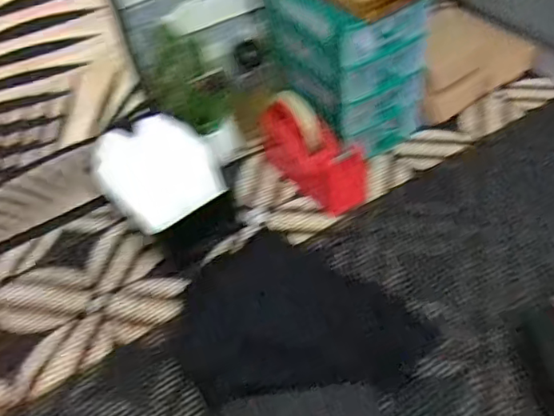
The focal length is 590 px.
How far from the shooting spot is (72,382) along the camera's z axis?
606 millimetres

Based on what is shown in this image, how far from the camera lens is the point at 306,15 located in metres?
0.720

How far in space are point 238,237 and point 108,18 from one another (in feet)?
0.958

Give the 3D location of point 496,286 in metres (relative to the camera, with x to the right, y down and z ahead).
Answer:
(0.232, 0.082, 0.617)

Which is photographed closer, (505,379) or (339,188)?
(505,379)

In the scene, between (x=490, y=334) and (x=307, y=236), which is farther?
(x=307, y=236)

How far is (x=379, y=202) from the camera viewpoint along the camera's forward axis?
2.443 ft

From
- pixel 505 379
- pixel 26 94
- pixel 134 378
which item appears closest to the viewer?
pixel 505 379

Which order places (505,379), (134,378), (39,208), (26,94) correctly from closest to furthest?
1. (505,379)
2. (134,378)
3. (26,94)
4. (39,208)

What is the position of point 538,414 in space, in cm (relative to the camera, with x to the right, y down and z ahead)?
(23.0, 18.1, 51.1)

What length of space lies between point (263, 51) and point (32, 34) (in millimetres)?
282

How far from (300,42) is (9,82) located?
343mm

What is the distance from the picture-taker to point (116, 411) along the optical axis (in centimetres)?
57.3

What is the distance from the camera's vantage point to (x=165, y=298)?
65.7 cm

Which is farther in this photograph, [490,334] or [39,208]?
[39,208]

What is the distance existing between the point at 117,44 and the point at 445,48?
508mm

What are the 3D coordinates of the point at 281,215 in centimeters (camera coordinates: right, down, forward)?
(0.6, 0.9, 73.6)

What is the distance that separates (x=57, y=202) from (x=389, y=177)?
0.427m

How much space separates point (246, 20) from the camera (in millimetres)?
775

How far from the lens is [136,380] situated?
595 mm

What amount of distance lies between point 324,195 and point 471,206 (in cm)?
18.0

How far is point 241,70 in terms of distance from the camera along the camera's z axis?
80.6cm

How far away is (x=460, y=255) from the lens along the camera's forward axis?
65.7 centimetres
